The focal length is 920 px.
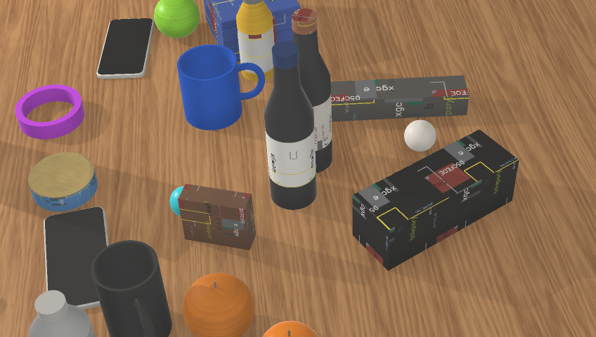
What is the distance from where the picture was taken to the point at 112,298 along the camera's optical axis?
95.7cm

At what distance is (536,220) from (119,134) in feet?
1.91

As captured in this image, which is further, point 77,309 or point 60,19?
point 60,19

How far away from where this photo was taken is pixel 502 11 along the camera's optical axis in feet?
4.86

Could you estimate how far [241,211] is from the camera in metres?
1.08

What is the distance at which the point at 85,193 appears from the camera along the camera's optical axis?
3.882 ft

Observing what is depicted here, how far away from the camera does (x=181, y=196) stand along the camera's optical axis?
109.7 centimetres

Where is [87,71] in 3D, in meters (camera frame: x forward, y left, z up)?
(1.407, 0.323, 0.149)

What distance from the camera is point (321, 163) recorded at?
1.21 metres

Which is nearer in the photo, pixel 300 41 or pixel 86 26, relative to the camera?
pixel 300 41

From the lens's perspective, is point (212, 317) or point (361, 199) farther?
point (361, 199)

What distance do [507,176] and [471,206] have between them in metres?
0.06

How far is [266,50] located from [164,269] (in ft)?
1.28

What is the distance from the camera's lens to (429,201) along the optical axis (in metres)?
1.07

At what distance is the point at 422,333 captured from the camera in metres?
1.03

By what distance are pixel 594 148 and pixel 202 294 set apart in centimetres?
58.4

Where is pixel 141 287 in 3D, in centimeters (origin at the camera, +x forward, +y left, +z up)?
(95.3, 16.3, -12.4)
